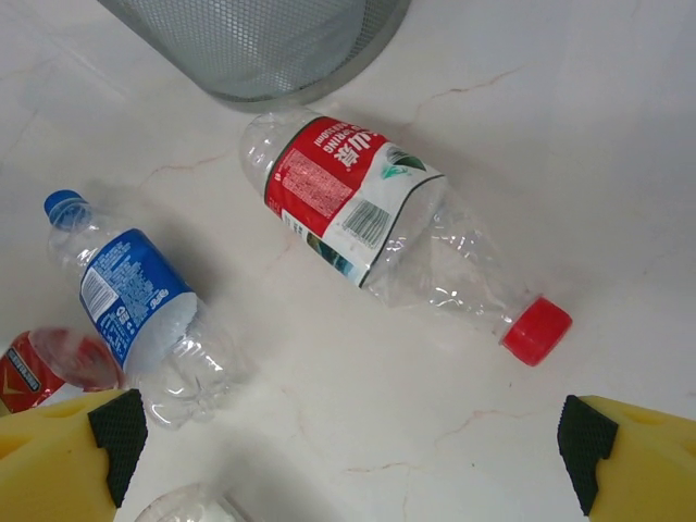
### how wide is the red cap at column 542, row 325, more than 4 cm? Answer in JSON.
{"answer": false}

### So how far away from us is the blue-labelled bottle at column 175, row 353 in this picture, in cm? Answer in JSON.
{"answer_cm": 28.0}

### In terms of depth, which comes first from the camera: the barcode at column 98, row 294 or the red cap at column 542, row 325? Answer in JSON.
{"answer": "red cap"}

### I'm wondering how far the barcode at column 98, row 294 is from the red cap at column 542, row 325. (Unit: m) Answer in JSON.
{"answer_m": 0.282}

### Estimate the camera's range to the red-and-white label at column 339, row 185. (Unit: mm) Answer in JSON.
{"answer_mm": 254}

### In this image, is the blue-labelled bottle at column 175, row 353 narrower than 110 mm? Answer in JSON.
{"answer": true}

